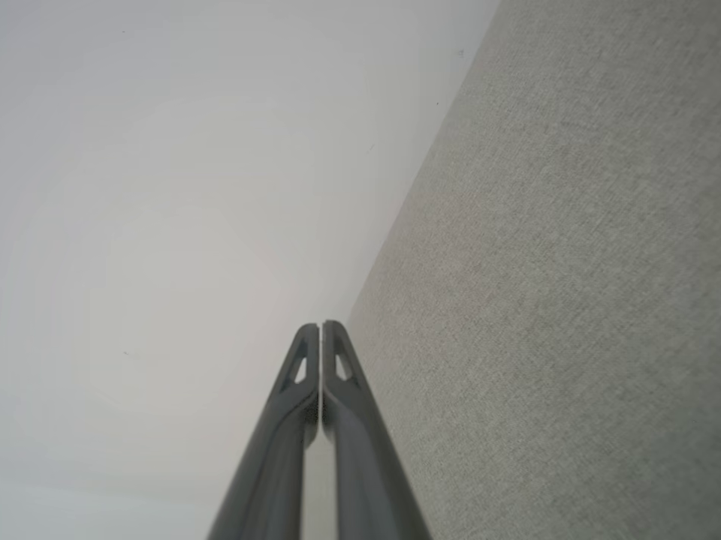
is the spot at (700, 219) nearer to camera compared to the spot at (198, 90)
Yes
Camera-to-spot at (514, 60) range? Report lengths in centimeters. Leave out the unit.
28.9
The spot at (76, 100) — depth? Report lengths in centimeters. Leave out the unit.
41.0
camera to the spot at (713, 204) distance pls
Report lengths in centimeters. Leave out the unit.
14.3
Need depth of the spot at (675, 183) from the camera. Report lengths in centimeters. Leave out the unit.
15.7
Tell me the distance from the camera to the spot at (635, 181). Report lengths in centimeters. Leave out the unit.
17.2
